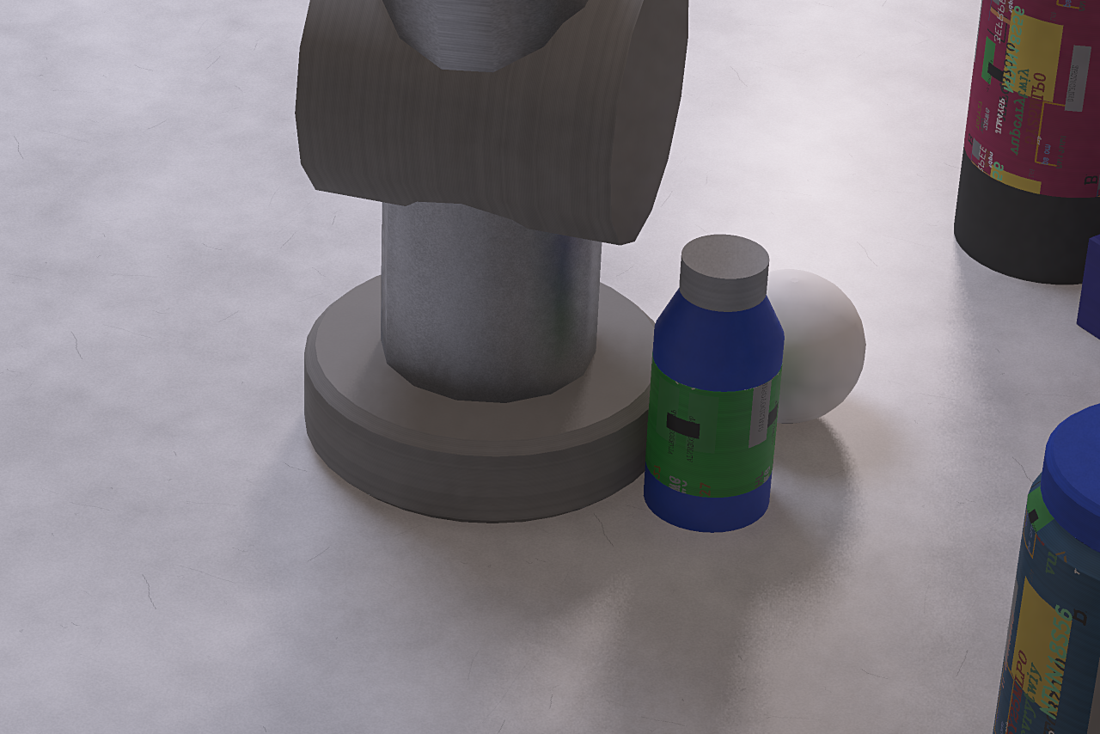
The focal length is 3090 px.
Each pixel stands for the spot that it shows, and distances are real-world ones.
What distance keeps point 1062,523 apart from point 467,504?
0.269 metres

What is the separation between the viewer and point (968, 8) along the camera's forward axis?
1.452 meters

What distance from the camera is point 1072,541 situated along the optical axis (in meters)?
0.871

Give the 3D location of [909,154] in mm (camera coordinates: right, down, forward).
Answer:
(154, -91, 1328)

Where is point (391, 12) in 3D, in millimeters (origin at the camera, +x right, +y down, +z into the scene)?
(-52, -116, 1015)

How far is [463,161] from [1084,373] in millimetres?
291

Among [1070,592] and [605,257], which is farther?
[605,257]

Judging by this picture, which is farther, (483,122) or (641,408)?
(641,408)

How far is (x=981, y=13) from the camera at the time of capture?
47.88 inches

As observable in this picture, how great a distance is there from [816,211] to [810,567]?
0.251 meters

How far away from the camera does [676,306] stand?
105.7 cm

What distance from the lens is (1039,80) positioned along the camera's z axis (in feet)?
3.921

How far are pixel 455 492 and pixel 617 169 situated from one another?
0.440 feet

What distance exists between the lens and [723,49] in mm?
1406

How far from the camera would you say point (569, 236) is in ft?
3.488

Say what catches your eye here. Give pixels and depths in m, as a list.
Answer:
- bottle (714, 390): 1.054 m

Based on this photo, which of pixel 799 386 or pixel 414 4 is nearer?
pixel 414 4

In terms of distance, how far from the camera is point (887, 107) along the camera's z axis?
1.363 metres
